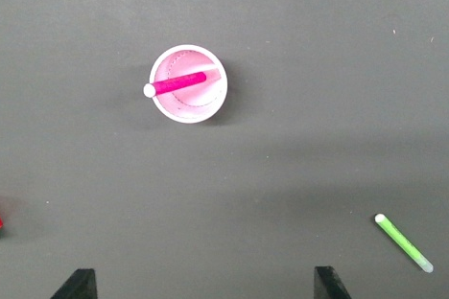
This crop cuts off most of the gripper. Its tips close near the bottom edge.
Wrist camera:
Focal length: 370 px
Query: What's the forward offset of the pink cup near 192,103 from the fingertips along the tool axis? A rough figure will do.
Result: 37 centimeters.
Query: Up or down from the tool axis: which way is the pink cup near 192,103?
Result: Up.
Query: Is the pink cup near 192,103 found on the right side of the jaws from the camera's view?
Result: Nope.
